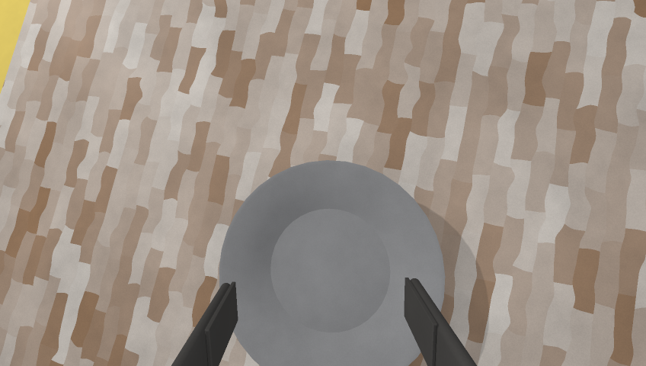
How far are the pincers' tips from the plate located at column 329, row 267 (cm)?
8.9 cm
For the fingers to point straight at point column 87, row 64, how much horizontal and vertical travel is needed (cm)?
23.0 cm to the left, then 15.1 cm up
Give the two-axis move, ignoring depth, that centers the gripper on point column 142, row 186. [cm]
16.2 cm to the left, then 3.5 cm up
